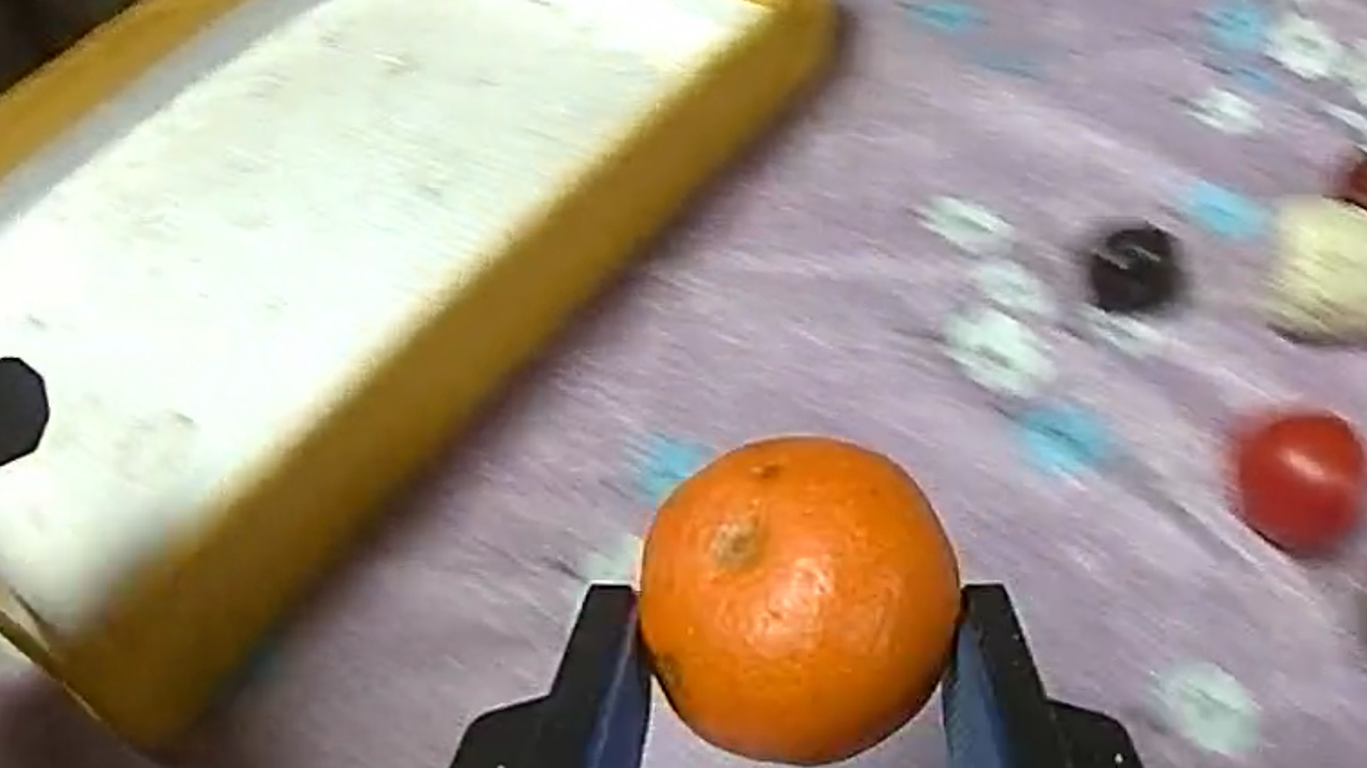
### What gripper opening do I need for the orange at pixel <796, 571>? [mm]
32 millimeters

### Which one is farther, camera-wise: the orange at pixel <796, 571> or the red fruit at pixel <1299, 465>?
the red fruit

